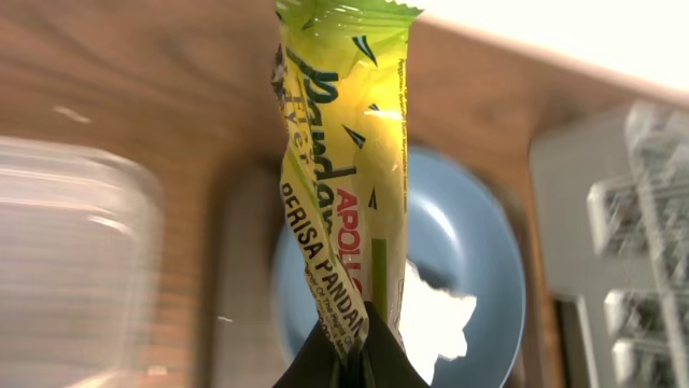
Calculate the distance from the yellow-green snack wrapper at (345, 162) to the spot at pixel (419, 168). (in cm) 21cm.
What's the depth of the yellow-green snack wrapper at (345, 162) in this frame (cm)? 8cm.
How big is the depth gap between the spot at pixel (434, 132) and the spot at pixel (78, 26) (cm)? 10cm.
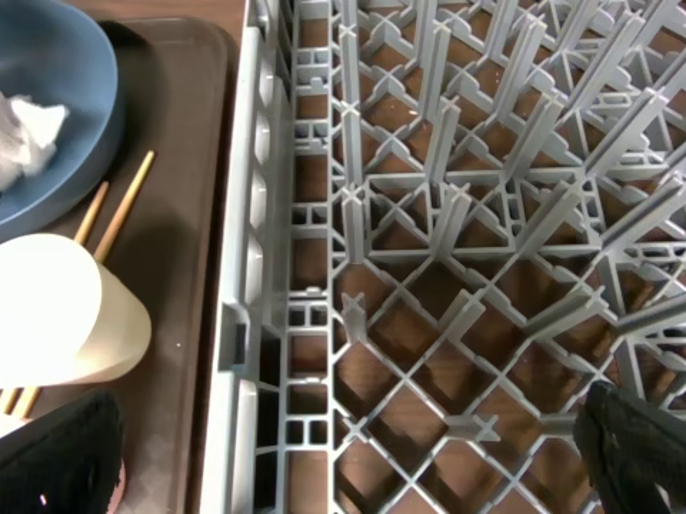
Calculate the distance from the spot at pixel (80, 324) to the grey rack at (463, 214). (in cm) 19cm.
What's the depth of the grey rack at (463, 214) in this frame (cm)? 24cm.
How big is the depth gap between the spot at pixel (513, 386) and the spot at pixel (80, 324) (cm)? 5cm.
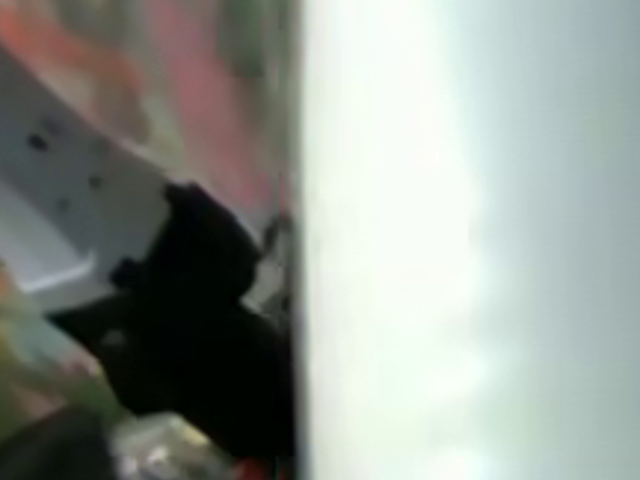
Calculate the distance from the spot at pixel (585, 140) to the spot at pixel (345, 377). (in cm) 3cm.
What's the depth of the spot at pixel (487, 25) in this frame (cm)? 8cm.
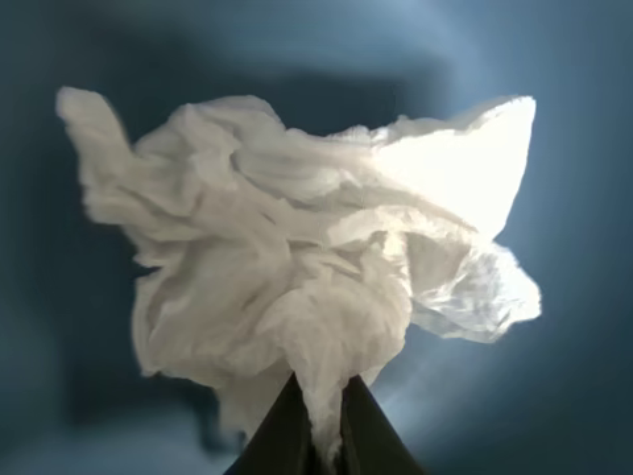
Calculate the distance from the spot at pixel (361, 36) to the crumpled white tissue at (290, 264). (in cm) 7cm.
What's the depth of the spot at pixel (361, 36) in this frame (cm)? 12cm.
